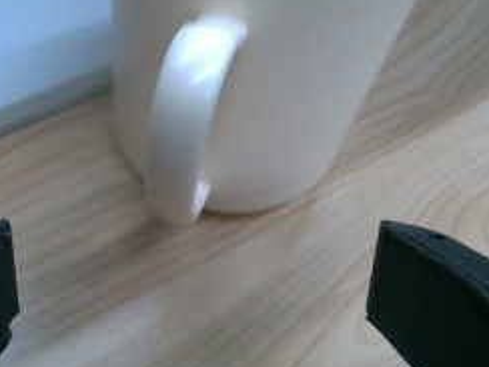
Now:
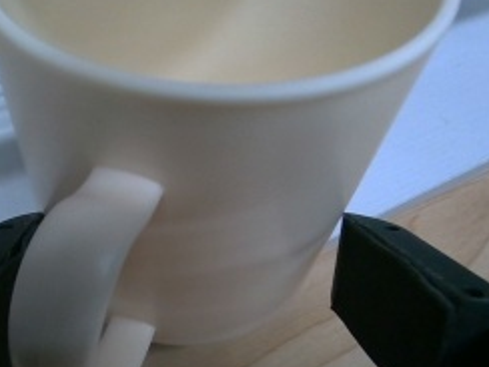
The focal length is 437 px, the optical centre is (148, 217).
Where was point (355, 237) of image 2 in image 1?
on the gripper
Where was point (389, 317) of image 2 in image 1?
on the gripper
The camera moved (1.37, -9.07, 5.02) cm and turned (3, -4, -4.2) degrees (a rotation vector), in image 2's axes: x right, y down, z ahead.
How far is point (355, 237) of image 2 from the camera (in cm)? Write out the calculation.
Same point in image 1: it moves with the camera, so can't triangulate
Depth by eye ~ 8.8 cm
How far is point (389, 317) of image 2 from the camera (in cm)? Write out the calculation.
Same point in image 1: it moves with the camera, so can't triangulate
Depth by eye ~ 7.8 cm
